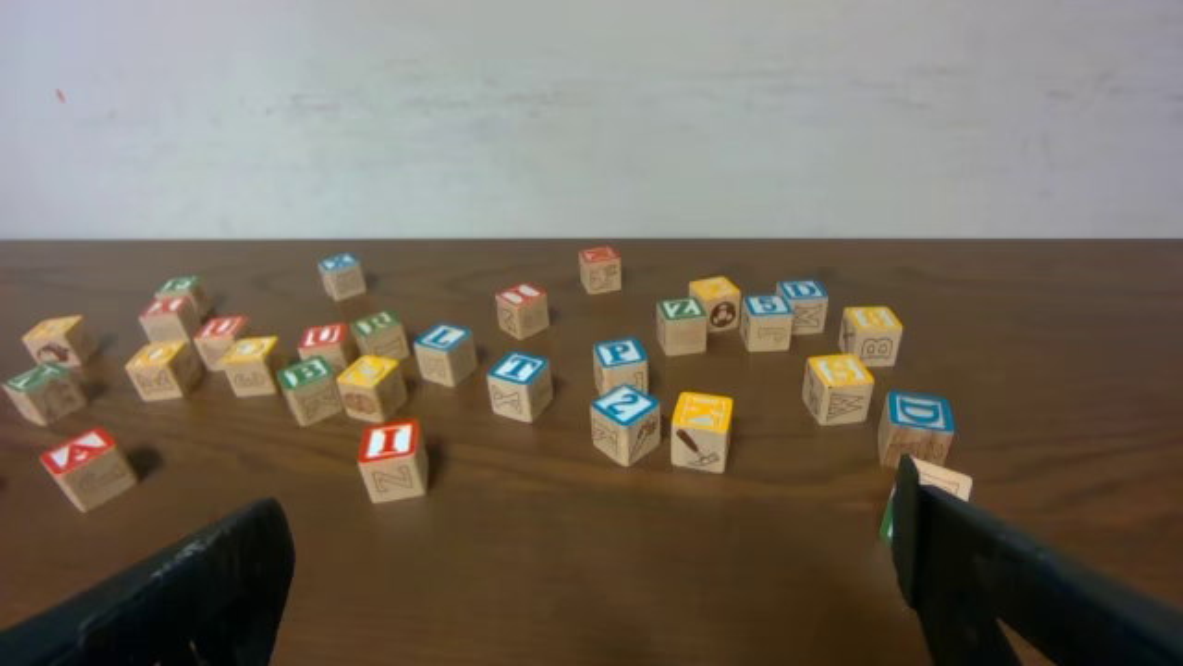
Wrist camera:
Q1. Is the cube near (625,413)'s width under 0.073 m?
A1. Yep.

